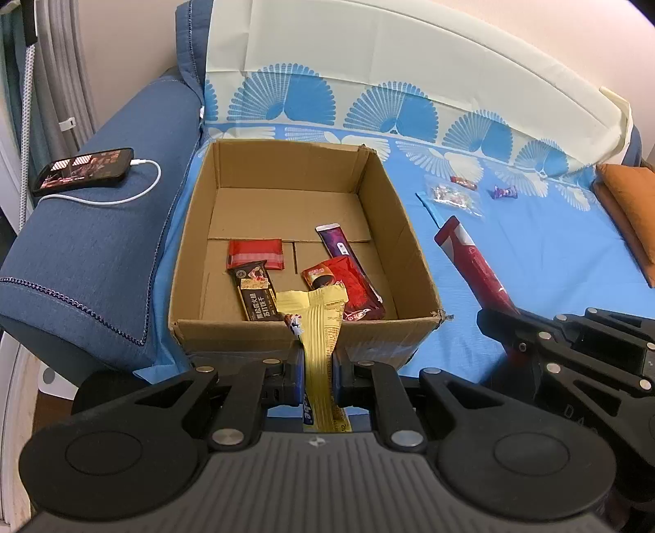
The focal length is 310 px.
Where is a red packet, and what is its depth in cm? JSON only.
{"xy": [242, 252], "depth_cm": 43.7}
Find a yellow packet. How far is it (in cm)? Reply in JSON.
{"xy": [312, 315], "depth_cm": 14.4}
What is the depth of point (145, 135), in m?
0.42
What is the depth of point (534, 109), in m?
0.69
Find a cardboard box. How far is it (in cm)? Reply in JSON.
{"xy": [256, 189], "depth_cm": 53.5}
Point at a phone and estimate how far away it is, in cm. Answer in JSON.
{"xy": [101, 169], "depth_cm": 31.5}
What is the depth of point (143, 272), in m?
0.36
